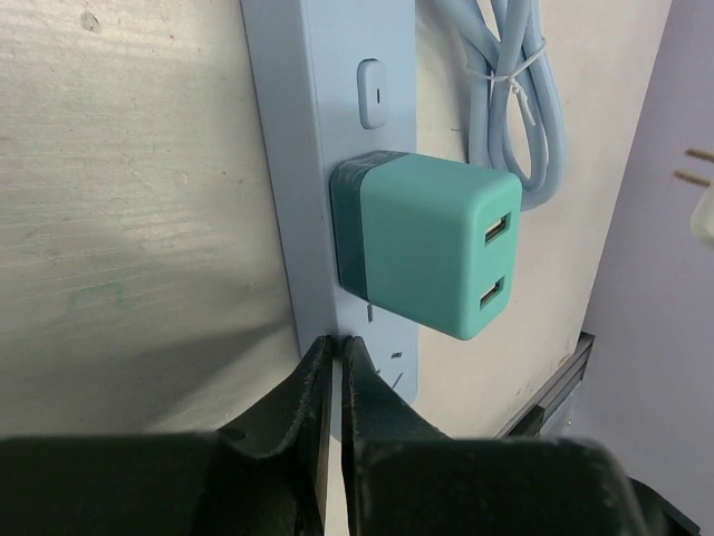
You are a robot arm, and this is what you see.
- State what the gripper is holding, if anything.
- Nothing visible between its jaws
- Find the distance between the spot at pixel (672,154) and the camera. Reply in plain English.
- The spot at pixel (672,154) sits about 20.5 inches away.
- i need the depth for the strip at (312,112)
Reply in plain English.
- Estimated at 4.3 inches.
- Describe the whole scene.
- A light-blue power strip lies on a worn, pale surface with a teal two-port USB charger plugged into it and a bundled light-blue cable beside it. Dark gripper jaws reach in from the bottom edge, their tips close together in front of the strip. Part of a white plug with two metal prongs shows at the right edge.
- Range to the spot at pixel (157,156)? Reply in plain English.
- Its depth is about 4.3 inches.
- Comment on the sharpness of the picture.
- Mostly sharp, slightly soft at the edges
